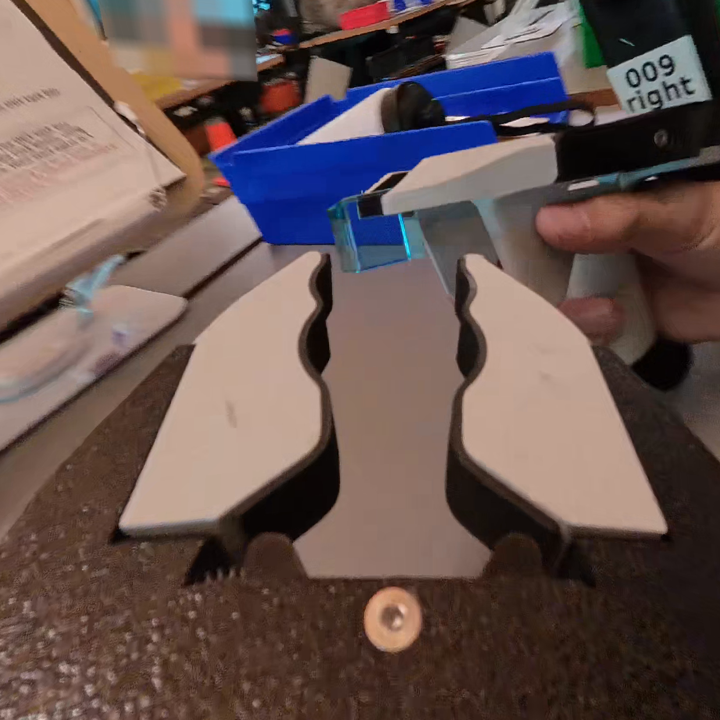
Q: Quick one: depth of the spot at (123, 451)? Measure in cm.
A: It's about 7.7 cm away.
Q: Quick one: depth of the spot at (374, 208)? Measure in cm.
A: It's about 14.5 cm away.
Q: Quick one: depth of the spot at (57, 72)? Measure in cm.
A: It's about 34.5 cm away.
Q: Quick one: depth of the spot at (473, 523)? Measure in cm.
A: It's about 7.8 cm away.
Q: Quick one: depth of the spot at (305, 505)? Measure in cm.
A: It's about 7.5 cm away.
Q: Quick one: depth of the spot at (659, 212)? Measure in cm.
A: It's about 14.5 cm away.
